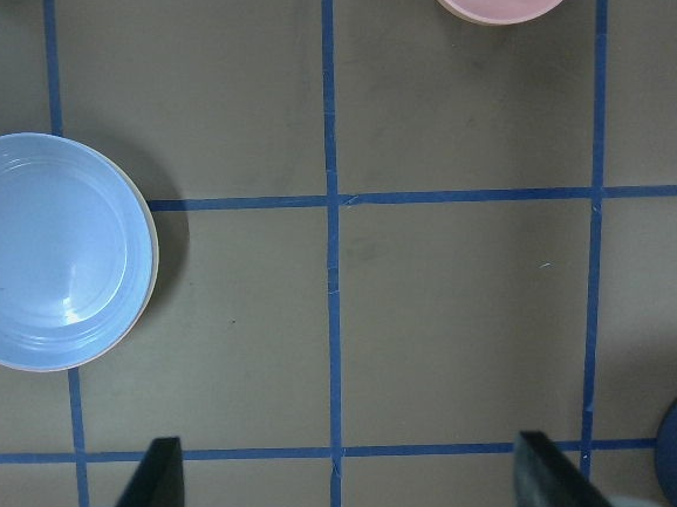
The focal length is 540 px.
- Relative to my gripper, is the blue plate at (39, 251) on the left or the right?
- I'd say left.
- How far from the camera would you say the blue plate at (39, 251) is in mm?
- 497 millimeters or so.
